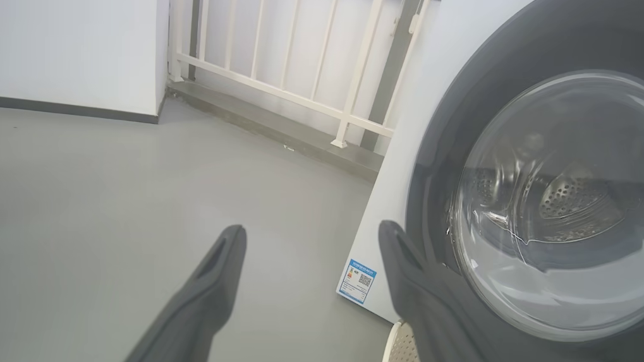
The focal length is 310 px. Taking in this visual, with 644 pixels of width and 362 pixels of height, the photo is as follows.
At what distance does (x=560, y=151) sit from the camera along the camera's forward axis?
1.704ft

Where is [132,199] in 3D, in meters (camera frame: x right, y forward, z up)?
(-0.575, 0.941, -0.059)

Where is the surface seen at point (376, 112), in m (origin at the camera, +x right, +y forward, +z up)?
(0.278, 1.599, 0.341)

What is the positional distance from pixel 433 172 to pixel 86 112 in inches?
60.32

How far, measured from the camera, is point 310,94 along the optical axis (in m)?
1.673

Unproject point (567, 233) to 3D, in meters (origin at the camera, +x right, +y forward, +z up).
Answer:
(0.441, 0.549, -0.094)

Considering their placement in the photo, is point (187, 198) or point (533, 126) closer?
point (533, 126)

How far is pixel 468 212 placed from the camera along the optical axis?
582 mm

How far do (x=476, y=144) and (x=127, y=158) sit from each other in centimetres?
116.8

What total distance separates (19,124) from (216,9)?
1.100 metres

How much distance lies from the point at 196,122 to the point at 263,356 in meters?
1.361

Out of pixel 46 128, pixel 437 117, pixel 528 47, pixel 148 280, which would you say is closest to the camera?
pixel 528 47

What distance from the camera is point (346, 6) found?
1.463 metres

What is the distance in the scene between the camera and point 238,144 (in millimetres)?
1543

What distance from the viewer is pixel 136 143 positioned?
4.215ft

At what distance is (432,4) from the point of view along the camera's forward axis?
1.364m

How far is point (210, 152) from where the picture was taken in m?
1.382

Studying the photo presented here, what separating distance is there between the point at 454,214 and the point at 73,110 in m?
1.604

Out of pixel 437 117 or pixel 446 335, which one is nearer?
pixel 446 335

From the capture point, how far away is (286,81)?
5.614ft

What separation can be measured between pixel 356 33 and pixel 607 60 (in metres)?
1.201

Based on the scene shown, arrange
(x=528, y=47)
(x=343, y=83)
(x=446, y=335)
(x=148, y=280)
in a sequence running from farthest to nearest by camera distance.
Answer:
(x=343, y=83) > (x=148, y=280) > (x=528, y=47) > (x=446, y=335)
